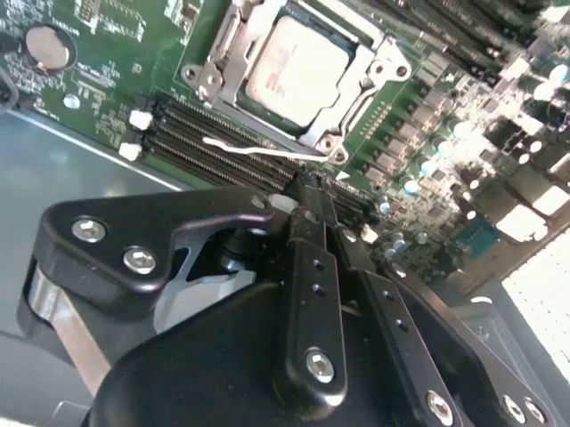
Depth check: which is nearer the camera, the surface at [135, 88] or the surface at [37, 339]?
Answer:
the surface at [37, 339]
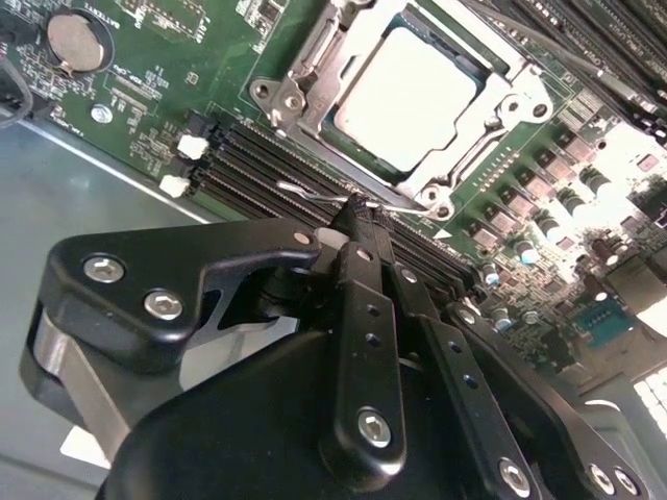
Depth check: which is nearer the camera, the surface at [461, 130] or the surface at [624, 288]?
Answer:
the surface at [461, 130]
